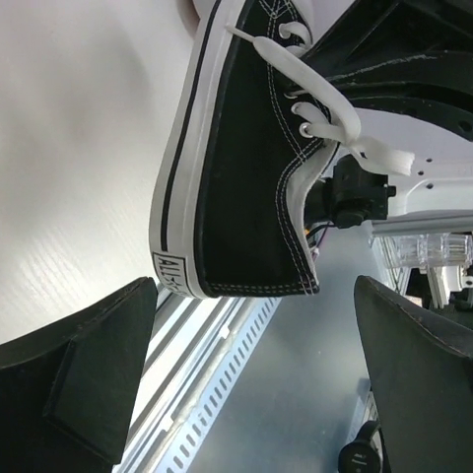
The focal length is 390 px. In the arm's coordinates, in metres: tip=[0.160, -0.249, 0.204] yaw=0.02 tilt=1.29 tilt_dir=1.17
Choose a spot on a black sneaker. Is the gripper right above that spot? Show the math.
Black sneaker: at (249, 145)
Going straight down, the gripper lands at: (24, 297)
Gap right in the image ≈ 0.029 m
Gap up in the image ≈ 0.075 m
Image right, in the arm's axes = (cos(yaw), sin(yaw)) = (cos(0.02), sin(0.02)) = (1.000, 0.020)
Image up, in the arm's axes = (-sin(yaw), cos(yaw)) = (-0.020, 1.000)
Move = gap right × image right + gap up × image up = 0.029 × (1.000, 0.020) + 0.075 × (-0.020, 1.000) = (0.028, 0.076) m
Goal = tip + move = (0.160, -0.249) + (0.028, 0.076) = (0.188, -0.173) m
Distance to move = √(0.028² + 0.076²) = 0.081 m
Lined up (within 0.02 m)? 0.081 ≥ 0.02, so no
